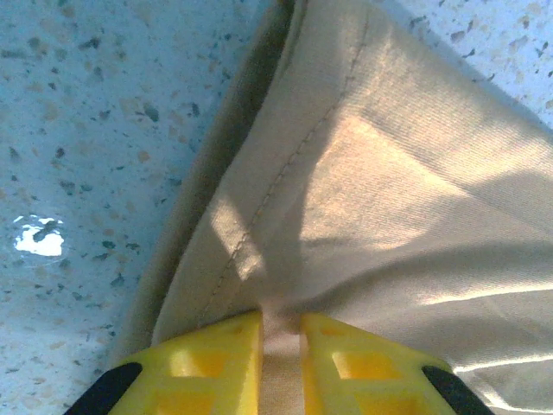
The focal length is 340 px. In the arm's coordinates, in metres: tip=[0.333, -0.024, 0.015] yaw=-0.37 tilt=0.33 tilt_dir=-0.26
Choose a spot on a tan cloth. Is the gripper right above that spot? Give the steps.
Tan cloth: at (381, 202)
Spot straight below the gripper: (279, 327)
Offset right in the picture ≈ 0.025 m
Offset up in the picture ≈ 0.037 m
Picture right, in the arm's axes = (cos(yaw), sin(yaw)) = (cos(-0.37), sin(-0.37)) = (0.932, -0.362)
Picture up, in the arm's axes = (-sin(yaw), cos(yaw)) = (0.362, 0.932)
Move = offset right * picture right + offset up * picture up = 0.025 * (0.932, -0.362) + 0.037 * (0.362, 0.932) = (0.037, 0.025) m
New position = tip + move = (0.333, -0.024) + (0.037, 0.025) = (0.370, 0.001) m
Distance to move = sqrt(0.037^2 + 0.025^2) = 0.045 m
Lined up (within 0.02 m)? 0.045 >= 0.02, so no
